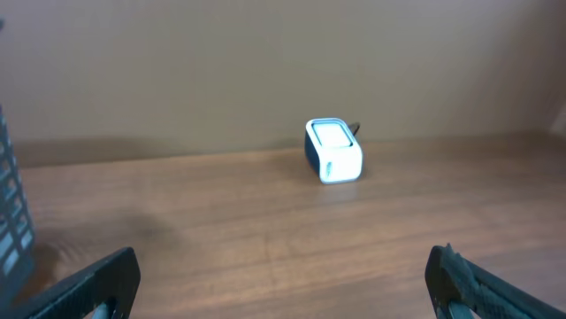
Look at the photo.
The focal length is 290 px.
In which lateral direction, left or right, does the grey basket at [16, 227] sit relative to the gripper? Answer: Left, judging by the image.
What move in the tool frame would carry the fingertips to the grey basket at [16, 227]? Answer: Shift 0.278 m to the left, 0.121 m down and 0.163 m forward.
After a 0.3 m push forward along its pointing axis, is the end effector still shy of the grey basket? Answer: no
